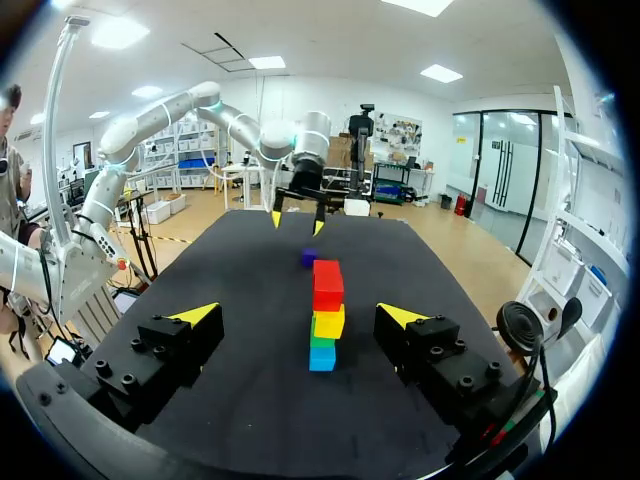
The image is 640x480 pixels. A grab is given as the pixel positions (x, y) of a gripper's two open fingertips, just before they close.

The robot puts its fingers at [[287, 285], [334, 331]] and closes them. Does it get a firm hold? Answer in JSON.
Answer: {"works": false, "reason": "slips"}

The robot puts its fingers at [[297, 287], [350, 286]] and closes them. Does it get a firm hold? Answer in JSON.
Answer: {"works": true}

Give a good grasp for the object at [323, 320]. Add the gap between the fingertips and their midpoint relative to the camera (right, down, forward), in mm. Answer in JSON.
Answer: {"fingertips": [[303, 296], [347, 297]], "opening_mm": 52, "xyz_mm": [23, 76, 239]}

